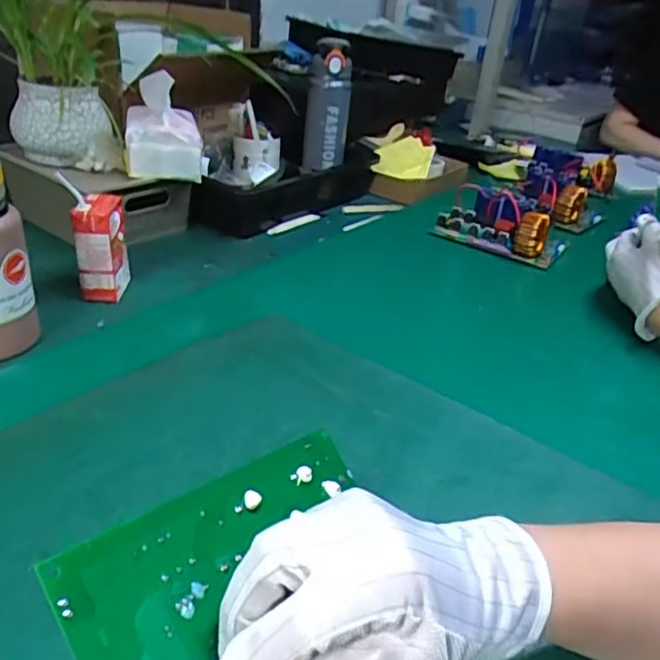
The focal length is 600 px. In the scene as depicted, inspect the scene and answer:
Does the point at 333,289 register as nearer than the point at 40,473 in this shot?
No

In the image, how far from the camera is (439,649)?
23.0 cm

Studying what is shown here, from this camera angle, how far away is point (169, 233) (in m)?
0.841

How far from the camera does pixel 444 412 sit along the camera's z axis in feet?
1.831

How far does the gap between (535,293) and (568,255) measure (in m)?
0.124

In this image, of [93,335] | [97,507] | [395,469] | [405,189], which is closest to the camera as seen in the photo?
[97,507]

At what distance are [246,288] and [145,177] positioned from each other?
7.51 inches

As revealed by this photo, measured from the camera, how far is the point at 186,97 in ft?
3.534

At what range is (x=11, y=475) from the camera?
43.6cm

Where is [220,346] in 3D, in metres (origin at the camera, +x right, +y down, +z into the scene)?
(-0.110, 0.017, 0.601)

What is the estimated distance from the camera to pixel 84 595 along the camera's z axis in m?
0.213

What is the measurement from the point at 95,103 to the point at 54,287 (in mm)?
267

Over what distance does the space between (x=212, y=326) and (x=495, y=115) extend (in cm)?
135.7

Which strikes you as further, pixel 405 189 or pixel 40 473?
pixel 405 189

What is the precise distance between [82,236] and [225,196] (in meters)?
0.254

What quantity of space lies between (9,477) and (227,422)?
0.169m

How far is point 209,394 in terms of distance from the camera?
0.540 meters

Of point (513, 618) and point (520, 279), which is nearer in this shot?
point (513, 618)

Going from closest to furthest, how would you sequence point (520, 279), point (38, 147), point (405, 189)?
point (38, 147) < point (520, 279) < point (405, 189)

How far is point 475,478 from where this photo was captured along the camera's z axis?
0.483 metres

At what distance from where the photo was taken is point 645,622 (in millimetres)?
301

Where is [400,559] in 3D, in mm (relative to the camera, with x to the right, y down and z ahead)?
(27, 87, 229)

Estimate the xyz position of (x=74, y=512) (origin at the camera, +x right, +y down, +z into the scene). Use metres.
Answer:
(-0.180, 0.128, 0.423)
